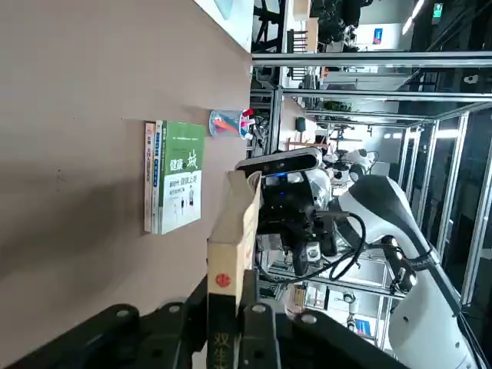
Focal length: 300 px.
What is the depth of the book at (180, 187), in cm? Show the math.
Physical size: about 23.6 cm
Edges: (177, 227), (185, 123)
Size in the image = sqrt((185 - 177)^2 + (227 - 123)^2) = 104 px
Distance from the camera = focal length * physical size / size in the image = 300 * 23.6 / 104 = 68.1 cm
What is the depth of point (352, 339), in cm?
9.2
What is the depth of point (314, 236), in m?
0.389
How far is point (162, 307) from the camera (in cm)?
11.0
